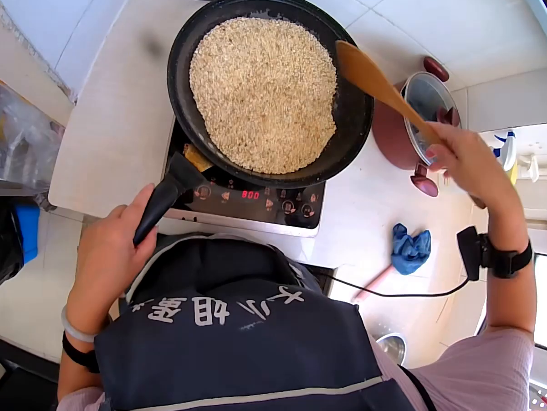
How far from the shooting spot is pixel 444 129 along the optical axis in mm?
290

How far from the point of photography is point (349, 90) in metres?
0.466

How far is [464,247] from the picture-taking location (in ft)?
0.943

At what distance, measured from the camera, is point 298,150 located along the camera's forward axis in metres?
0.438

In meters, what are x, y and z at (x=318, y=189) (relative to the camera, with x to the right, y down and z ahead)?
(0.082, -0.030, 0.513)

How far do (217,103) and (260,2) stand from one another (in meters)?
0.194

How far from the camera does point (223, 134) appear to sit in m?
0.412

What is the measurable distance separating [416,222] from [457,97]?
1.307 ft

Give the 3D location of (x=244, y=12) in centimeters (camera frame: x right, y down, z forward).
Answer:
(-4.5, -32.2, 38.6)

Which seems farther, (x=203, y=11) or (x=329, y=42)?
(x=329, y=42)

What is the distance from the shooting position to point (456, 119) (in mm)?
504

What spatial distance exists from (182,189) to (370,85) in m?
0.314

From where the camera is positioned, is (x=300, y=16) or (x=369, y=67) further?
(x=300, y=16)

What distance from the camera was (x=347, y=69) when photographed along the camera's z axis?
418mm

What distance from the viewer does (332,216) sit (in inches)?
24.14

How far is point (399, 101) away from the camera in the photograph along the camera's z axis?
0.350m

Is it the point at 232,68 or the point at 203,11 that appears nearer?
the point at 203,11

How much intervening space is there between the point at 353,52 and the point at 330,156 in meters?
0.172

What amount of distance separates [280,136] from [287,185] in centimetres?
8.9

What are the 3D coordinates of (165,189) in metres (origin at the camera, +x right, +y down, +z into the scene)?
(-0.128, -0.020, 0.316)

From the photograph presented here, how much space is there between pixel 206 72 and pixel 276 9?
17.2 centimetres
